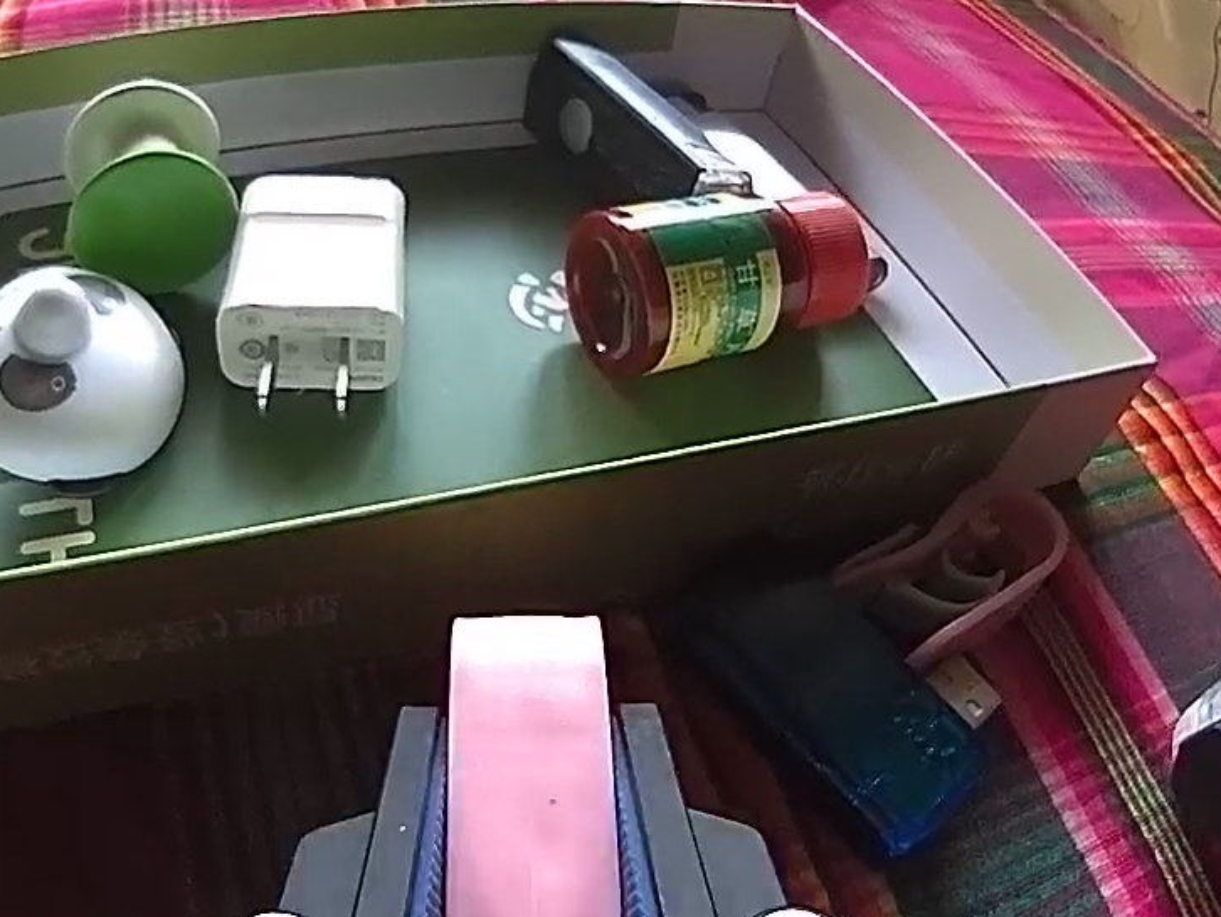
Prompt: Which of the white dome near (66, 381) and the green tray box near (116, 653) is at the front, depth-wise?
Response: the green tray box

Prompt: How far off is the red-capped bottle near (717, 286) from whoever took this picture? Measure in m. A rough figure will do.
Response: 0.18 m

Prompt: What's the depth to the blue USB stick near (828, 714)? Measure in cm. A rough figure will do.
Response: 14 cm

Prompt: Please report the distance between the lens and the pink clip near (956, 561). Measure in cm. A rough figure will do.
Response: 16 cm

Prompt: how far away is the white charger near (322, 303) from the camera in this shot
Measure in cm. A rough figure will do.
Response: 17 cm

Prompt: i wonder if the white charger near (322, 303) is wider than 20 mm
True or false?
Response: true

